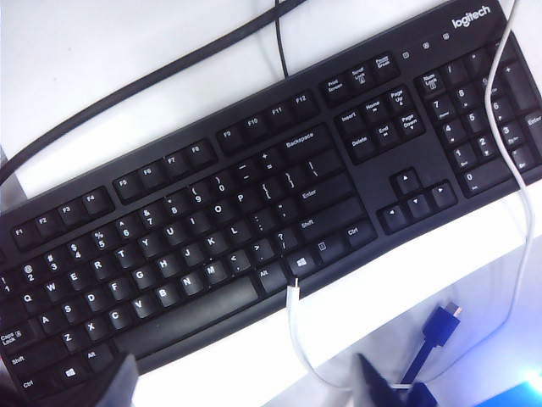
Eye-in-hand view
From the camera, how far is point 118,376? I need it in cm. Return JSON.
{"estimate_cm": 8.9}
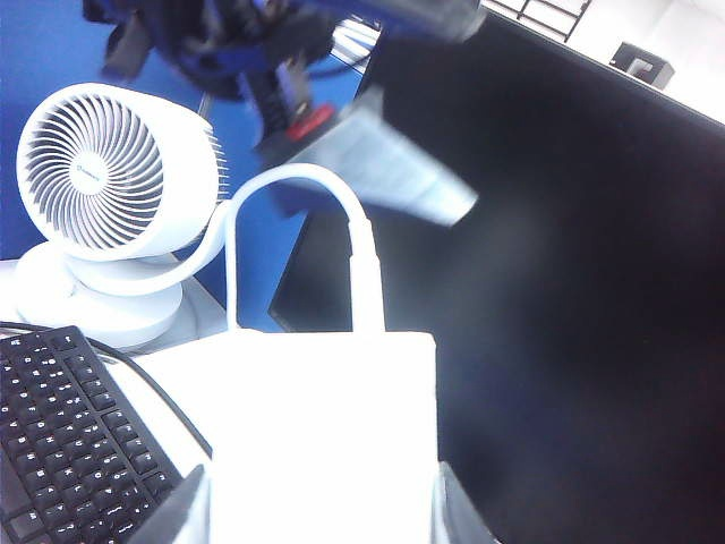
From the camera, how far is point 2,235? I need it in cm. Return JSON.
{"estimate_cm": 67.8}
